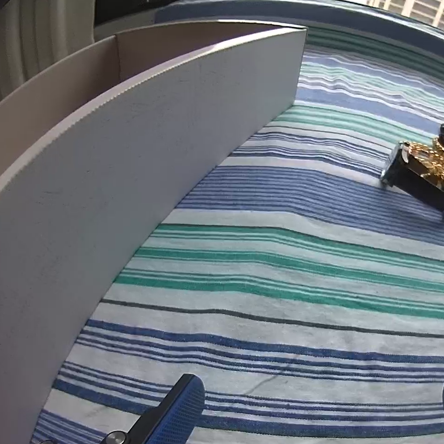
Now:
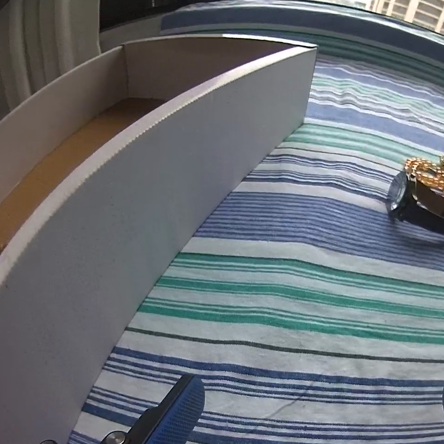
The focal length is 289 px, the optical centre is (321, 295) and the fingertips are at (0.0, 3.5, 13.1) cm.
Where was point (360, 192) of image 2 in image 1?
[350, 166]
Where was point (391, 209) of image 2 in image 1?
[383, 183]
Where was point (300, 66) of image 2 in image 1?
[289, 46]
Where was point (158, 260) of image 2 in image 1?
[137, 232]
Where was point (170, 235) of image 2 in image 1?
[150, 204]
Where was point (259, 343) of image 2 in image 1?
[238, 311]
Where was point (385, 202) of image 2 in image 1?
[376, 177]
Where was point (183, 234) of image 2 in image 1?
[164, 206]
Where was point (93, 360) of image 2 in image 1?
[65, 334]
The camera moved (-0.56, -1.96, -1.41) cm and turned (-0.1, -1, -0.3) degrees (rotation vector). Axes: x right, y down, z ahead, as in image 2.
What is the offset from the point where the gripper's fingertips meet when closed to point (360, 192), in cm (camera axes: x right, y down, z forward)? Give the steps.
Same point in image 1: (350, 166)
Lens distortion: too large to triangulate
Depth by eye: about 24.9 cm
Right of the camera: about 3.5 cm
Down from the camera: about -9.3 cm
From the fingertips = (right, down, depth) - fingertips = (3.5, -9.3, 24.9) - (0.0, 3.5, 13.1) = (3.5, -12.8, 11.8) cm
Between the fingers? no
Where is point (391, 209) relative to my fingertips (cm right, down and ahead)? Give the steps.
Same point in image 1: (383, 183)
Lens distortion: too large to triangulate
Depth by eye: about 23.8 cm
Right of the camera: about 6.1 cm
Down from the camera: about -7.5 cm
From the fingertips = (right, down, depth) - fingertips = (6.1, -7.5, 23.8) - (0.0, 3.5, 13.1) = (6.1, -11.0, 10.7) cm
Between the fingers? no
